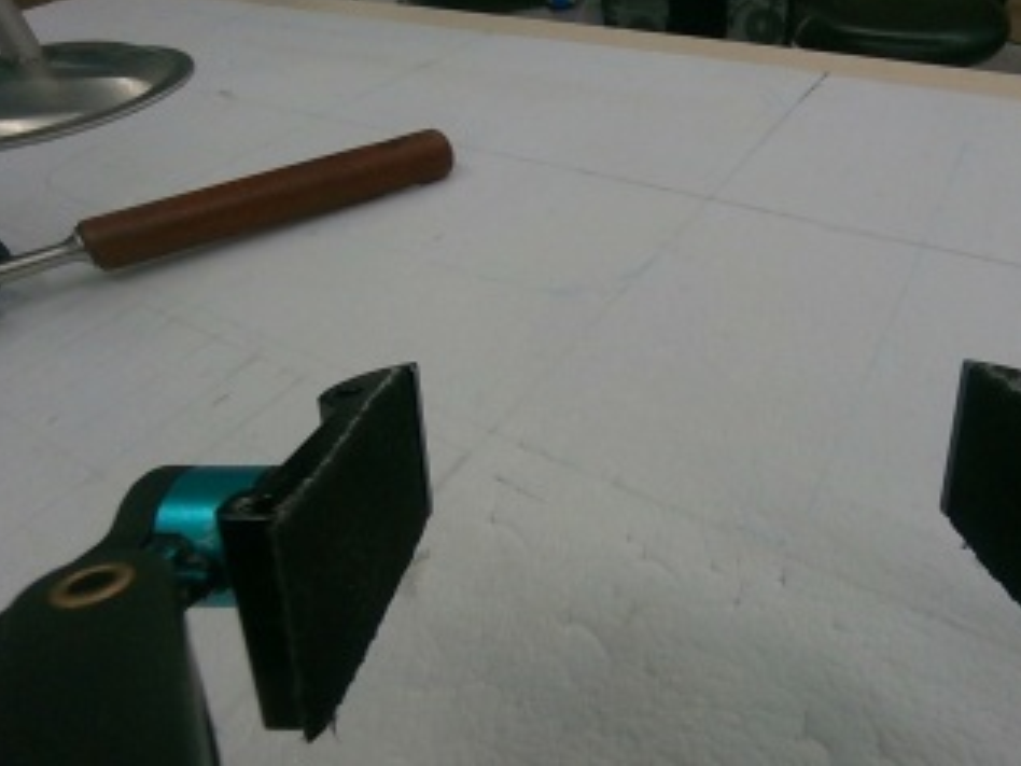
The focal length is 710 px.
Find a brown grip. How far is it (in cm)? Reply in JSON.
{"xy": [140, 234], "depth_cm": 22.3}
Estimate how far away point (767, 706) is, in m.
0.119
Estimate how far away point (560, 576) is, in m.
0.140
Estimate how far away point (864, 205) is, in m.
0.237
